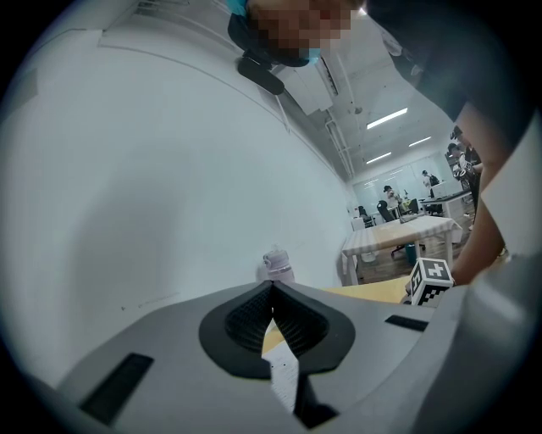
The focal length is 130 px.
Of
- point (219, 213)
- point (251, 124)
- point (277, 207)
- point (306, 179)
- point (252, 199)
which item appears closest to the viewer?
point (219, 213)

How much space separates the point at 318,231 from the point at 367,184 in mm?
6385

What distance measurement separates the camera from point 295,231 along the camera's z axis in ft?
2.293

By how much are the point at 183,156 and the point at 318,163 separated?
6.340ft

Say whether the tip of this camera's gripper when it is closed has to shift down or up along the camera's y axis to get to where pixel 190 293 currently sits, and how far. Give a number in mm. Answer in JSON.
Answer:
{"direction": "down", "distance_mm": 133}

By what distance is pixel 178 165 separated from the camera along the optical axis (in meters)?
0.319

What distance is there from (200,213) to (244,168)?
0.297 meters

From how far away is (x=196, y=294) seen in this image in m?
0.264

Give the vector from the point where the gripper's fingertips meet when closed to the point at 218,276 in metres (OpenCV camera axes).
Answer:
(-0.154, 0.113, 0.213)

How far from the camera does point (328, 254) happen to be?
98.5 cm

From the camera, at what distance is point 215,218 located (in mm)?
373

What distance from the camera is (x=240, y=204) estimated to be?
46.2 cm

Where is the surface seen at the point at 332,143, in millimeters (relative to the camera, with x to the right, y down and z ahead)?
(1904, -2300, 3436)

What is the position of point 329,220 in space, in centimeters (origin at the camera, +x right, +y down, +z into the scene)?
(63.3, 3.8, 130.8)

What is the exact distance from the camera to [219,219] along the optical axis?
1.257ft

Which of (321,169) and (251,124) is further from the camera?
(321,169)

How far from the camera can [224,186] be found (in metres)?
0.433

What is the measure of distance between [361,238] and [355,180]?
19.124 ft

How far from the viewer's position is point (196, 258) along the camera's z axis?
296mm

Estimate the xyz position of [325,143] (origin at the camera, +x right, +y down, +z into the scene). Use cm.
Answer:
(162.7, -221.1, 334.6)

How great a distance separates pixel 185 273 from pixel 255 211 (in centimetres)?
32.8

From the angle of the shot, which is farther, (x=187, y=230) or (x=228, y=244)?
(x=228, y=244)

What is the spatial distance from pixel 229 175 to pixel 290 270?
1.342 feet

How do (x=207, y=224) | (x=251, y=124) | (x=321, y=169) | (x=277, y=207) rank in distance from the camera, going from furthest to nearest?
(x=321, y=169) → (x=251, y=124) → (x=277, y=207) → (x=207, y=224)

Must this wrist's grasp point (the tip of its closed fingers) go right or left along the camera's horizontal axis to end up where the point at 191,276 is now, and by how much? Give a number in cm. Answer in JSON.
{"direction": "left", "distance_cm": 20.6}

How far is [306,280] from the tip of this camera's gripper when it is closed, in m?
0.614

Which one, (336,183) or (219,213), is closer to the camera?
(219,213)
